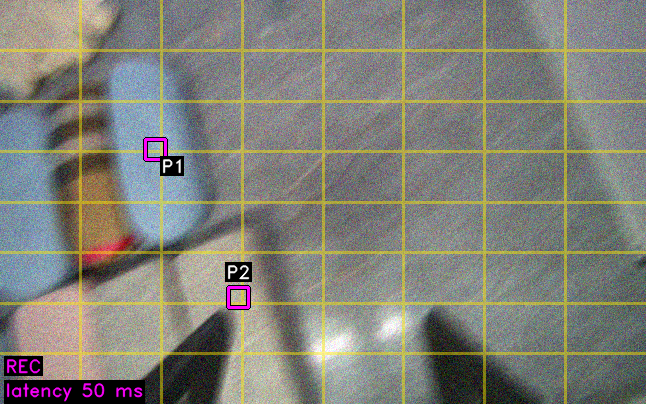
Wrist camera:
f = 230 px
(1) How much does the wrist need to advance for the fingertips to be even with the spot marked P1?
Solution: 13.4 centimetres
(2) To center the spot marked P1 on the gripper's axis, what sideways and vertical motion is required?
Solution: left by 15.2 centimetres and up by 3.2 centimetres
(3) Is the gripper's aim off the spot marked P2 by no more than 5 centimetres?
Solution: no
